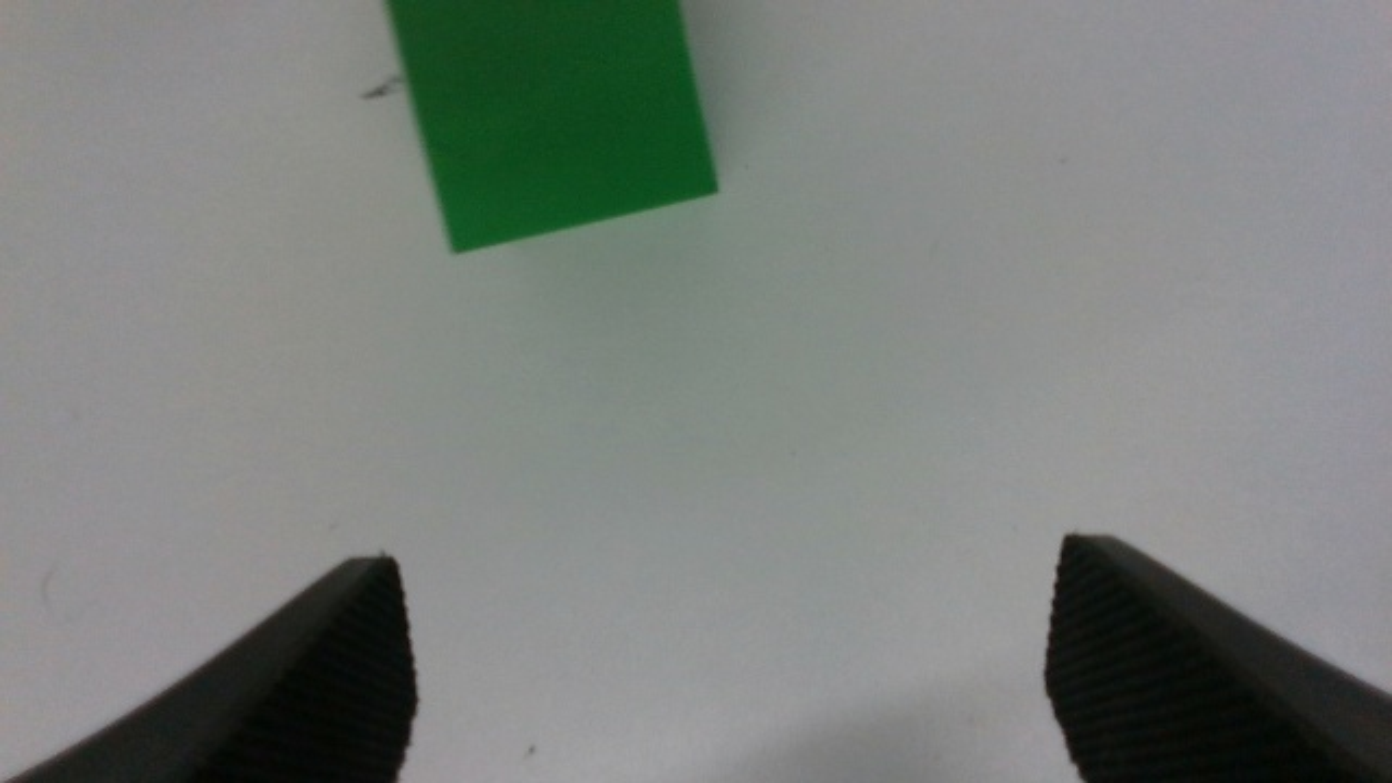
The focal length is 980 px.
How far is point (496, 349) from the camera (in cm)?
22.7
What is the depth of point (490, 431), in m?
0.230
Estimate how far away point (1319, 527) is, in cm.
24.4
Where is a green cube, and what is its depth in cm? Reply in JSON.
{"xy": [553, 83], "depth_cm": 16.7}
